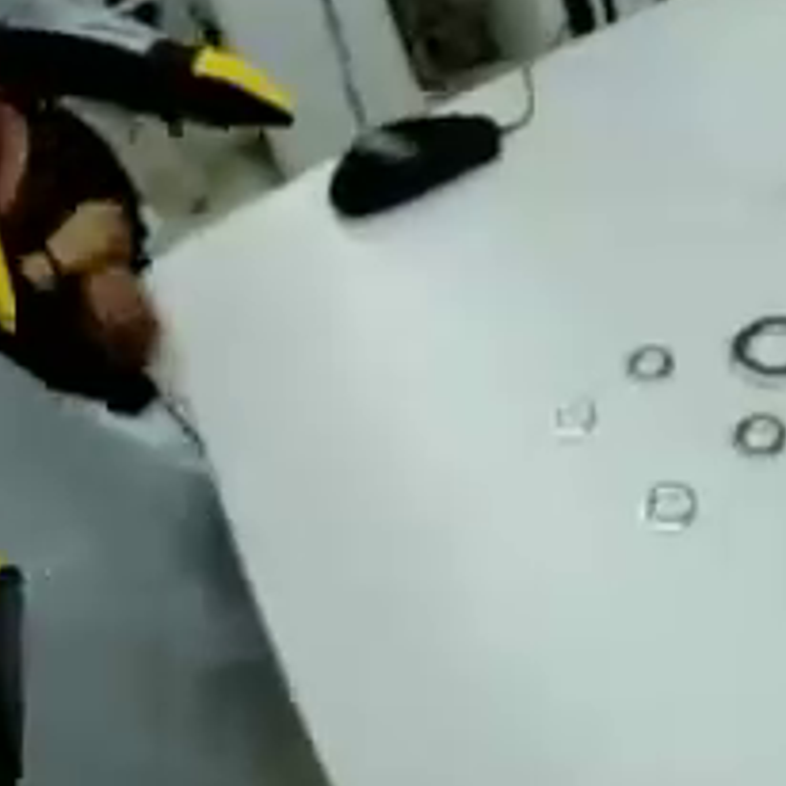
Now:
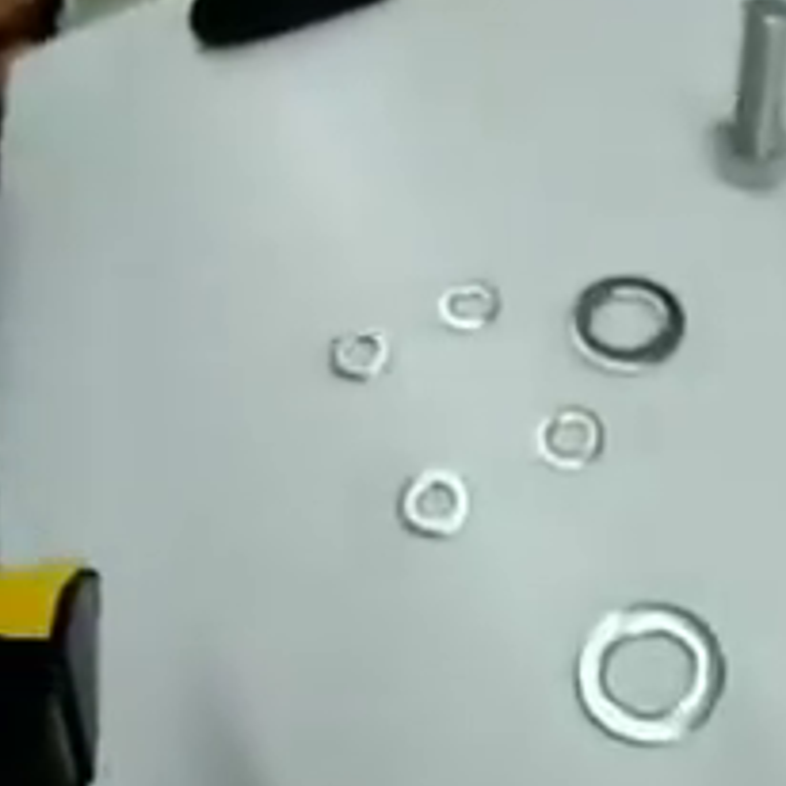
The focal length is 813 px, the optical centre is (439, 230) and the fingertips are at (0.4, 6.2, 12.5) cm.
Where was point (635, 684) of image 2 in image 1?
out of view
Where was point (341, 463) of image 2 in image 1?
[579, 500]
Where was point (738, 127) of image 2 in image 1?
out of view
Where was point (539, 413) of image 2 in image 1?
[729, 426]
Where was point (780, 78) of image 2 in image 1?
out of view
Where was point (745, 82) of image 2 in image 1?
out of view
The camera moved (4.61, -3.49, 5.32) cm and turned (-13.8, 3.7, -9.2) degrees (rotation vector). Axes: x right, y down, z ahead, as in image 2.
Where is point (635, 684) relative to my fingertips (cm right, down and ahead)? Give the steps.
In image 1: out of view, so can't triangulate
Depth by eye ≈ 16.3 cm
Right of the camera ≈ 4.5 cm
Down from the camera ≈ 10.5 cm
Offset = (right, down, depth) - fingertips = (4.5, 10.5, 16.3) - (0.4, 6.2, 12.5) = (4.1, 4.3, 3.8) cm
Between the fingers? no
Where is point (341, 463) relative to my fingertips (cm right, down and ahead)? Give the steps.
In image 1: (579, 500)
Lens distortion: small
With the camera's turn undone = (579, 500) rotated by (13.8, -3.7, 9.2) degrees = (493, 308)
Disparity in y = 308 - 463 = -155 px
Pixels from centre = 308 - 230 = 78 px
Depth = (focal length · move down - pixels from centre · move ahead) / disparity = (813 · (-3.49) - 78 · 5.32) / (-155) = (-2837.37 - 414.96) / (-155) = -3252.33 / (-155) = 21.0 cm
Right of the camera ≈ -2.6 cm
Down from the camera ≈ 6.2 cm
Offset = (right, down, depth) - fingertips = (-2.6, 6.2, 21.0) - (0.4, 6.2, 12.5) = (-3.0, 0.0, 8.5) cm
Between the fingers? no
